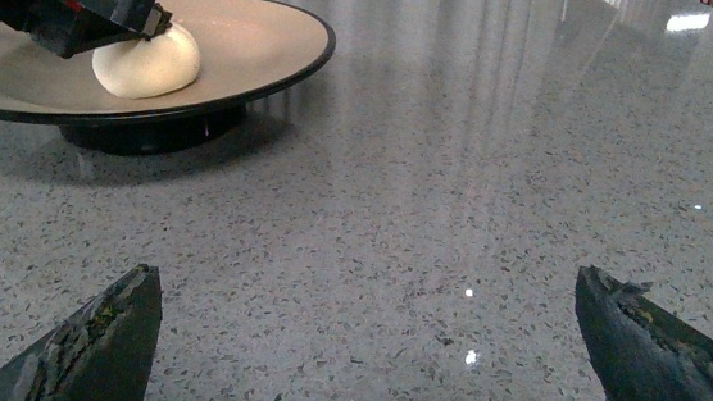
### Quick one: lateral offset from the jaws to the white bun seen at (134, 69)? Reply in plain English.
The arm's lateral step to align the jaws with the white bun seen at (134, 69) is 10.8 centimeters left.

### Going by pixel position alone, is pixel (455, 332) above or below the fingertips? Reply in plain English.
Pixel (455, 332) appears below the fingertips in the picture.

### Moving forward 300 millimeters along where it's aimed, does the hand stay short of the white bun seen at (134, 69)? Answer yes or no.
No

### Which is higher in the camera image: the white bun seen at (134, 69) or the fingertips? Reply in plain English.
The white bun seen at (134, 69) is higher in the camera image.

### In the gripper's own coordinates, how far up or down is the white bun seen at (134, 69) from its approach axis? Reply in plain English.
The up/down offset of the white bun seen at (134, 69) from the tool axis, in the gripper's own frame, is 2.4 centimeters down.

